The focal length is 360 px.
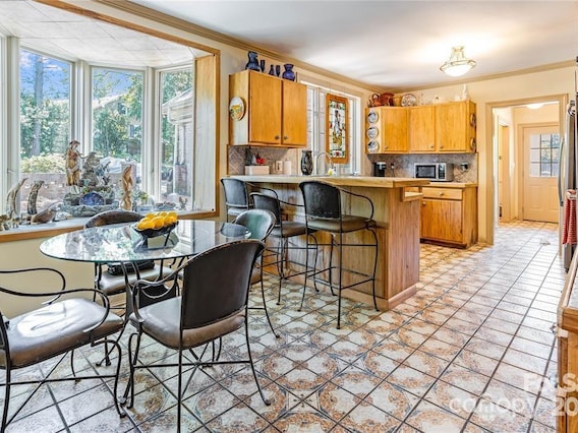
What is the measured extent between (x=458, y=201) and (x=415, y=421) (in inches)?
168

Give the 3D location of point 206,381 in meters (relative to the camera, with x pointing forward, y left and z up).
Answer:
(2.01, 0.45, -0.90)

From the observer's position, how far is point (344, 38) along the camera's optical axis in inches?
156

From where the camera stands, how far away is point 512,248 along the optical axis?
17.2ft

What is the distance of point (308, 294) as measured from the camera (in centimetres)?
345

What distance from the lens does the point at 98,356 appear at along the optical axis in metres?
2.32

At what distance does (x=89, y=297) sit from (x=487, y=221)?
5.50m

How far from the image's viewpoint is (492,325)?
105 inches

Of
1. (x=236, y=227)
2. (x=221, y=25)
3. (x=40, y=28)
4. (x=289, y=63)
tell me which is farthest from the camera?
(x=289, y=63)

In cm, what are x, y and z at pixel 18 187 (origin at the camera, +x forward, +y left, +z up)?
(297, 214, 23)

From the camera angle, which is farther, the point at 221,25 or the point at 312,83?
the point at 312,83

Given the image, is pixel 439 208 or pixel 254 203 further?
pixel 439 208

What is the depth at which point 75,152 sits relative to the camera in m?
3.44

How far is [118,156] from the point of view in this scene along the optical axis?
3.84 m

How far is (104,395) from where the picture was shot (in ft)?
6.26

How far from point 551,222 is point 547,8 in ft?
19.3

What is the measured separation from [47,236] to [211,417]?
6.83 ft

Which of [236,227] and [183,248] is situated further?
[236,227]

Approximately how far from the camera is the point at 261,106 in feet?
13.1

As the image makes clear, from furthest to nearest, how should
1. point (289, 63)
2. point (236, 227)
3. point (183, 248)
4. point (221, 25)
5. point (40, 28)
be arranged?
point (289, 63)
point (221, 25)
point (40, 28)
point (236, 227)
point (183, 248)

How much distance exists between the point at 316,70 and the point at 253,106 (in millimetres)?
1706

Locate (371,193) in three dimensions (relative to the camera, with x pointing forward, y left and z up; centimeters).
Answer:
(308, -71, 20)

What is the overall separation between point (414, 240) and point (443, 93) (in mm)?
3728
